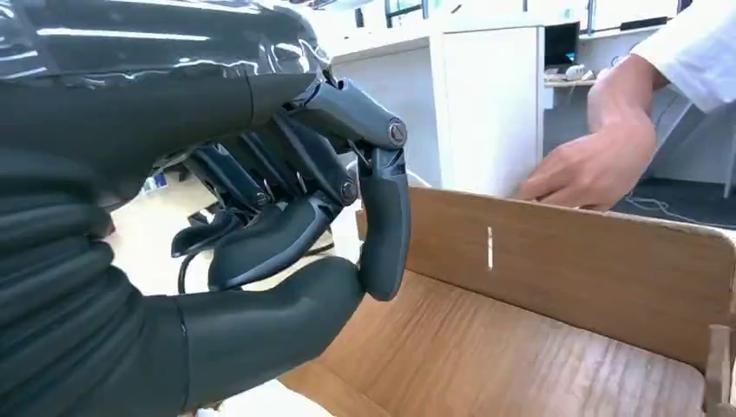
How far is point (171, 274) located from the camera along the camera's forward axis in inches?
19.01

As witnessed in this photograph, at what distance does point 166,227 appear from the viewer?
66.0 centimetres

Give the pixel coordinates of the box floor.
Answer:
(565,348)

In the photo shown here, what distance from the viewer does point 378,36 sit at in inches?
16.77
